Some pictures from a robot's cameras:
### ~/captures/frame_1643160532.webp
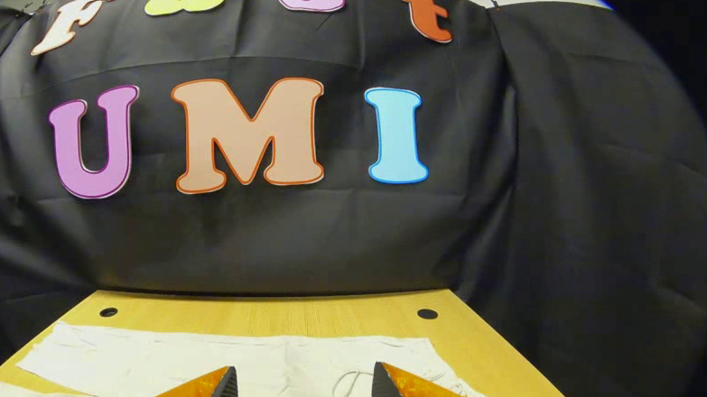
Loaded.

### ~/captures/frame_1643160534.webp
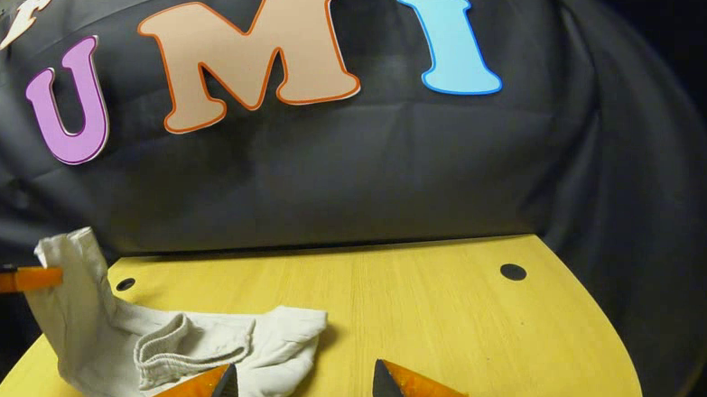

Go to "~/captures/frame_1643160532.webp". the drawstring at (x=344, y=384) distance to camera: 15 inches
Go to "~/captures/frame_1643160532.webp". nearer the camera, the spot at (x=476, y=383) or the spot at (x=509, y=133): The spot at (x=476, y=383)
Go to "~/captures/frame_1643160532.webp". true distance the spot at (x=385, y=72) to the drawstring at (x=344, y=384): 34 inches
